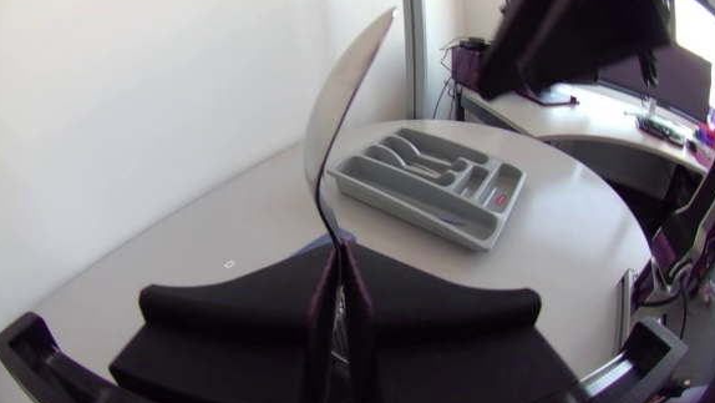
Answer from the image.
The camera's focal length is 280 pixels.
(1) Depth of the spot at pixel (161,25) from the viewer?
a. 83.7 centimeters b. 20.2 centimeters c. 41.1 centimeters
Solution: c
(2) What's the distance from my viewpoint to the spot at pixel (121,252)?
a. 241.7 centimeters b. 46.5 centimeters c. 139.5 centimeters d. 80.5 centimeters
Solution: b
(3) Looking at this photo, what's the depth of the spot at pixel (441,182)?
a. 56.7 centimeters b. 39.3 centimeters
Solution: a
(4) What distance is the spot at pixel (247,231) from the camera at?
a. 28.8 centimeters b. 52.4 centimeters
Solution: b
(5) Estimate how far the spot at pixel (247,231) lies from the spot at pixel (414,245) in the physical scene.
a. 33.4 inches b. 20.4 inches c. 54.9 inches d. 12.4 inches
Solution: d
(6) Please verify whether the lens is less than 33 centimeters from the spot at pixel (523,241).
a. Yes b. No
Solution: b
